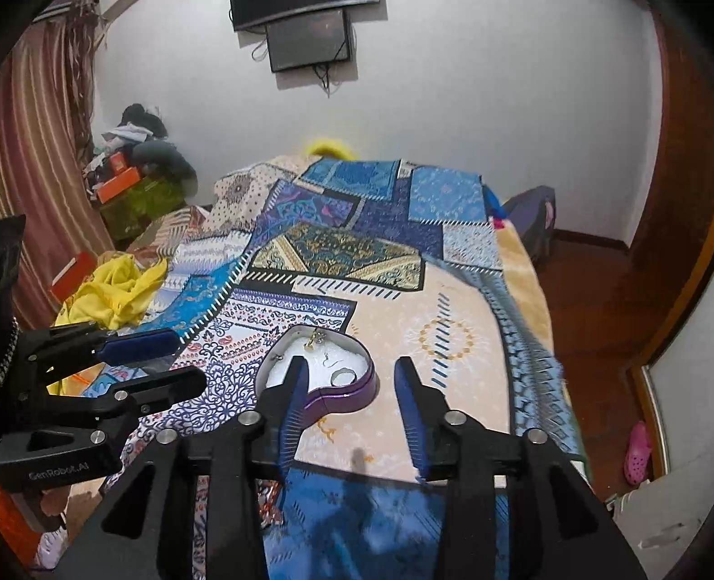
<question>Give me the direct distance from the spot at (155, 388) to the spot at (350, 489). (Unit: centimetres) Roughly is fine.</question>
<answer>14</answer>
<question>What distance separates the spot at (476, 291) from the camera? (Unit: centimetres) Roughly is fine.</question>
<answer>35</answer>
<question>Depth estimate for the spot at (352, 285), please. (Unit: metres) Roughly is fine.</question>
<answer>0.34</answer>
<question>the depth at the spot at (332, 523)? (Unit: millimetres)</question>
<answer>137</answer>
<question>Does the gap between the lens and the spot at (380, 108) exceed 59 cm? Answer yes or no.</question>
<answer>Yes</answer>
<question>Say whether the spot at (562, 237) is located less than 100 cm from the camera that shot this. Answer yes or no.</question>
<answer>No</answer>
